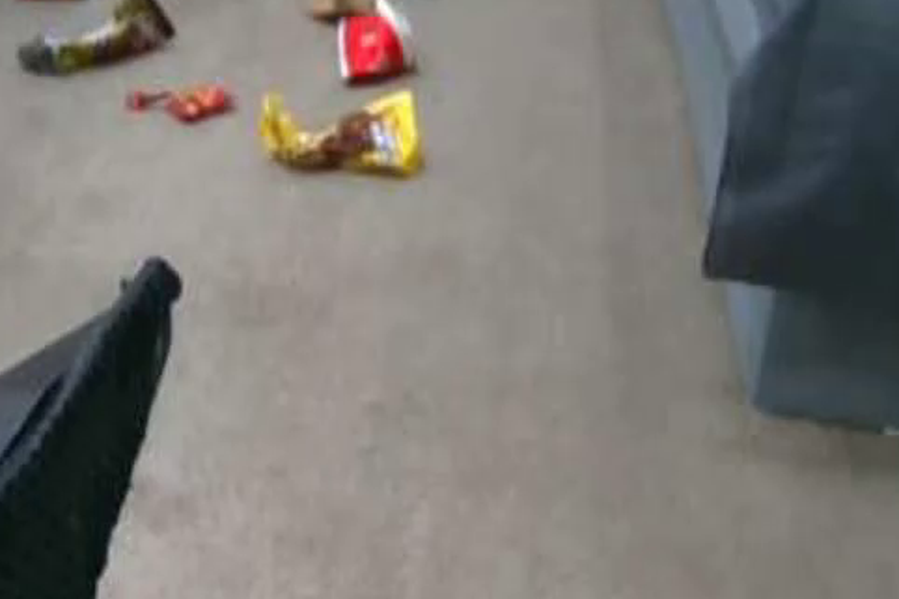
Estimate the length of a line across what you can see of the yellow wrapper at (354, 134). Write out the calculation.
Actual span ≈ 17.8 cm
Opposite edges: (260, 136), (418, 134)
Span in the image = sqrt((418 - 260)^2 + (136 - 134)^2) = 158 px
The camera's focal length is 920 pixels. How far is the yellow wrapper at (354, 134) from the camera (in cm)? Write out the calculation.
Depth = focal length * actual span / span in the image = 920 * 17.8 / 158 = 103.6 cm
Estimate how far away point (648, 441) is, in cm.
71.5
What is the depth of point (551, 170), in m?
1.072
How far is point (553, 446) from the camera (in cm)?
70.0
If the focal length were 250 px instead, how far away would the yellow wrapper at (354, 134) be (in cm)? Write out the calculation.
Depth = focal length * actual span / span in the image = 250 * 17.8 / 158 = 28.2 cm
